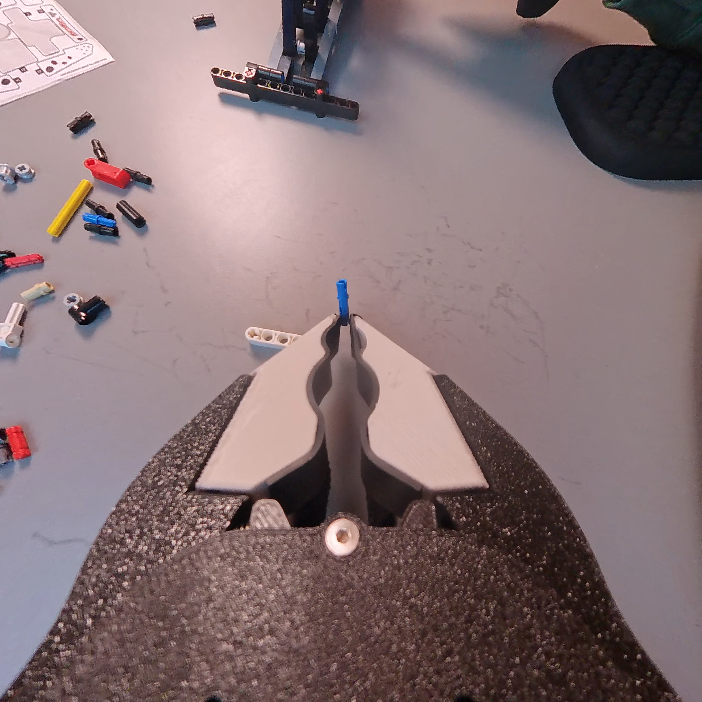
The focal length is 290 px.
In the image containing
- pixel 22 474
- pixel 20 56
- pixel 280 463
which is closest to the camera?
pixel 280 463

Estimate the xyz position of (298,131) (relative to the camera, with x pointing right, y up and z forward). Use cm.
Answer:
(-3.7, 15.5, 20.8)

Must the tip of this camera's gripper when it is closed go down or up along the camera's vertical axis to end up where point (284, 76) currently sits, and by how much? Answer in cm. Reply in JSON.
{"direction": "up", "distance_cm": 17.5}

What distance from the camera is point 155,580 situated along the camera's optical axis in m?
0.047

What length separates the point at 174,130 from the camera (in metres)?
0.197

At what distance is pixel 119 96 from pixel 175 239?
0.124m

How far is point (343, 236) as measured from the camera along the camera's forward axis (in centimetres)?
18.6

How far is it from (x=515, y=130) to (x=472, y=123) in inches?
1.36

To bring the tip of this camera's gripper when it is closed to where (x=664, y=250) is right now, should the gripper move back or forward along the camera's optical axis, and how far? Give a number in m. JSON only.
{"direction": "forward", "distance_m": 0.055}

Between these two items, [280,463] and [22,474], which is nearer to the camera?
[280,463]

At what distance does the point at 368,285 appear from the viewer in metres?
0.178

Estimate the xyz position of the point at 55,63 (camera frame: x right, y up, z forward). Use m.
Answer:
(-0.201, 0.195, 0.200)

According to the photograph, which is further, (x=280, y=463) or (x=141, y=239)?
(x=141, y=239)

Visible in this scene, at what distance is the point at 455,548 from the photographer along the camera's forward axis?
0.166 feet

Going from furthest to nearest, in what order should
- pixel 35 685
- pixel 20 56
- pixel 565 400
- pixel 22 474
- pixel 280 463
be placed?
pixel 20 56
pixel 565 400
pixel 22 474
pixel 280 463
pixel 35 685

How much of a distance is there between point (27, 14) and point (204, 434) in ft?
1.157

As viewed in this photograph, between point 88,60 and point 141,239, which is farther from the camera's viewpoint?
point 88,60

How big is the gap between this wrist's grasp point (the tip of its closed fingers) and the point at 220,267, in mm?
85

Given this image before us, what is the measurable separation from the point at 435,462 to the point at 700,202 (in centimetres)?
32.4

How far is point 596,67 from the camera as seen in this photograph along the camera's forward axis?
233 mm

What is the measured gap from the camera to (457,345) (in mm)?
172

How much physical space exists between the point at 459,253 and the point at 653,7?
0.810ft

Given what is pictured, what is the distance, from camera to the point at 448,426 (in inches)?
3.12

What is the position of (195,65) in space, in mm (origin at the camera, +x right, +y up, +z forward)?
(-114, 209, 216)

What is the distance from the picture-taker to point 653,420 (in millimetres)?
169

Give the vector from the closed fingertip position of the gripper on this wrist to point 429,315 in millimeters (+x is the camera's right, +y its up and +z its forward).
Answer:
(47, 7, 23)

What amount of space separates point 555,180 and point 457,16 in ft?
0.623
